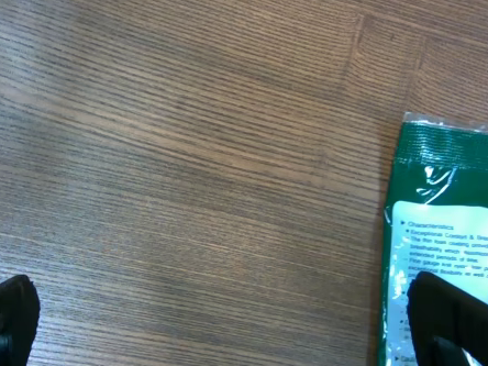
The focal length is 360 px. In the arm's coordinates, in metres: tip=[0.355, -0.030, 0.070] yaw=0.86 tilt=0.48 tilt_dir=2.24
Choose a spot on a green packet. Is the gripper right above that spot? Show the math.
Green packet: pixel (480, 207)
Going straight down, the gripper lands at: (205, 239)
Offset right in the image ≈ 0.144 m
Offset up in the image ≈ 0.016 m
Image right, in the arm's axes = (cos(yaw), sin(yaw)) = (cos(0.86), sin(0.86)) = (0.652, 0.758)
Image up, in the arm's axes = (-sin(yaw), cos(yaw)) = (-0.758, 0.652)
Move = offset right × image right + offset up × image up = 0.144 × (0.652, 0.758) + 0.016 × (-0.758, 0.652) = (0.082, 0.120) m
Goal = tip + move = (0.355, -0.030) + (0.082, 0.120) = (0.437, 0.090) m
Length of the move = √(0.082² + 0.120²) = 0.145 m
Lined up (within 0.02 m)? 0.145 ≥ 0.02, so no
